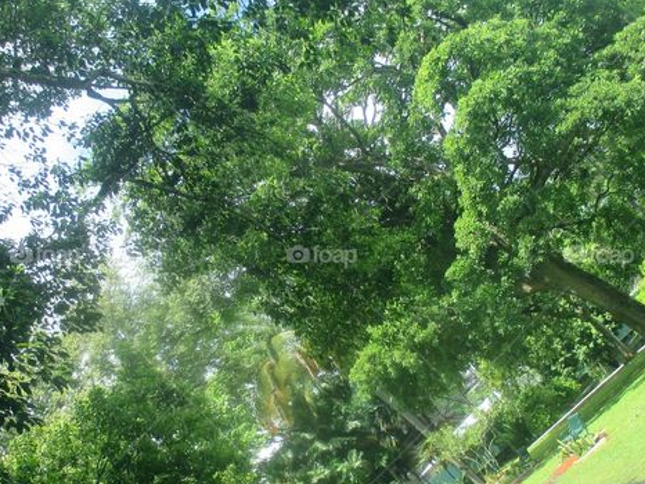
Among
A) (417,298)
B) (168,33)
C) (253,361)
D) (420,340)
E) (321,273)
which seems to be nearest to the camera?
(168,33)

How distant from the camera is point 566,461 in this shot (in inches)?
867

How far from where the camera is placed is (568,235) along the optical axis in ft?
79.8

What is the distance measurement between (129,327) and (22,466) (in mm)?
17525

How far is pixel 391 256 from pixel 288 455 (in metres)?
29.5

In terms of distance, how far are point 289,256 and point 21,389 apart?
4387mm

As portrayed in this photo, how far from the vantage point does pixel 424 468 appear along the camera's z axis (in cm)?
4881

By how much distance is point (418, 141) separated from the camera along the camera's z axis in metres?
25.4

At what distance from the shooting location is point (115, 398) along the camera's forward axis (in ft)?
41.8

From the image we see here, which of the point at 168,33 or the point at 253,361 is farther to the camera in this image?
the point at 253,361

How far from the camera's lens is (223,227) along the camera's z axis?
10923mm

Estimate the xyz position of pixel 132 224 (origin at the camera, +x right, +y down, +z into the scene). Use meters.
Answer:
(-3.09, -0.26, 13.12)

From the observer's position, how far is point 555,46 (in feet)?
79.1

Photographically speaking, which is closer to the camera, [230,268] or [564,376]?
[230,268]

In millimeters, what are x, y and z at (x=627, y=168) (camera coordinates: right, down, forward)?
(8538, -2003, 23418)

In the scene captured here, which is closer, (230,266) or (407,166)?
(230,266)

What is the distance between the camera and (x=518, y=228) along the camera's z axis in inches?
885

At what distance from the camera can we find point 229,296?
850 inches

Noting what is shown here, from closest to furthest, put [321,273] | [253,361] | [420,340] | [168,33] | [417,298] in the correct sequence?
1. [168,33]
2. [321,273]
3. [417,298]
4. [420,340]
5. [253,361]

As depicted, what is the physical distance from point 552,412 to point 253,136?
31800mm

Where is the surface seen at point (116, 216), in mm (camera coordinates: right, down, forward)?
(-2954, -350, 11629)

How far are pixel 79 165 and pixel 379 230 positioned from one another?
878 cm

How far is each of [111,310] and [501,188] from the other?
13414 mm
